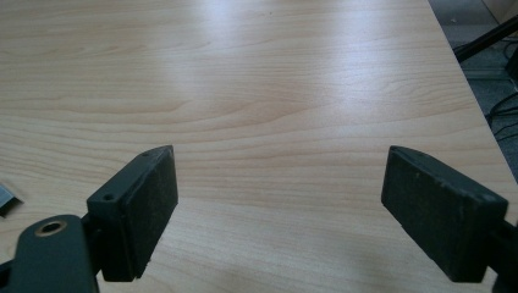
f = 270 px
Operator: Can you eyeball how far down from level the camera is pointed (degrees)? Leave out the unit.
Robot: 47
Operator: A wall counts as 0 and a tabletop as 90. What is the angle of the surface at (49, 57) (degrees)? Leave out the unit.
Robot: 90
